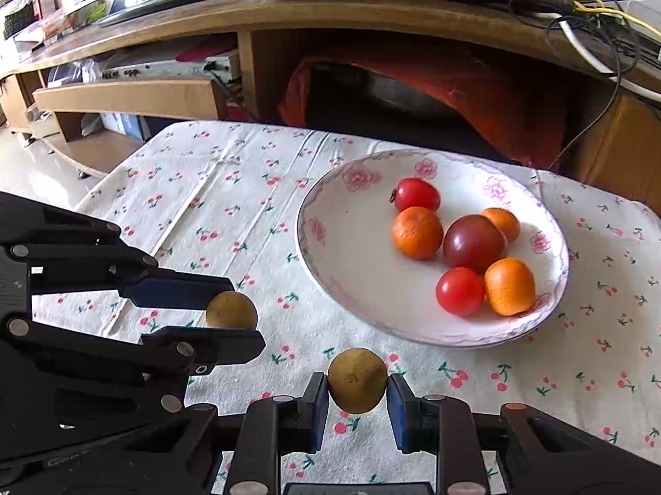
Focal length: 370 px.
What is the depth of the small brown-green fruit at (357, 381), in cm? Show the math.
Physical size ≈ 2.6 cm
Edges: (357, 348), (357, 413)
Size in pixels = 413 - 348 = 65 px
Distance from the camera = focal length × physical size / size in pixels = 370 × 2.6 / 65 = 14.8 cm
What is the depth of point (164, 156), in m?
0.33
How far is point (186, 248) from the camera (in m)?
0.26
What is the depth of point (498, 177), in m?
0.27
